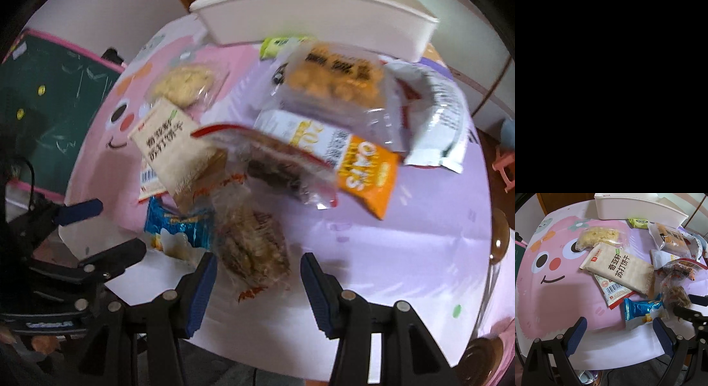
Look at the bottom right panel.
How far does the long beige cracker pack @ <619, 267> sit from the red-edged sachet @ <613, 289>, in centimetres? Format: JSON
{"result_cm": 3.6}

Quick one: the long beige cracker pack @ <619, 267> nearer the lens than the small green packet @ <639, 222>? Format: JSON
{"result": true}

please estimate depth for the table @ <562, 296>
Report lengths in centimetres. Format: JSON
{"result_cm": 15.3}

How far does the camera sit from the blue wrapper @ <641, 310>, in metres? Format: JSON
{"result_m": 0.125}

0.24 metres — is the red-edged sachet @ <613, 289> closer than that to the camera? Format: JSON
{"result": true}

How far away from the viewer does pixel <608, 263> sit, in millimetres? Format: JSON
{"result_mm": 138}

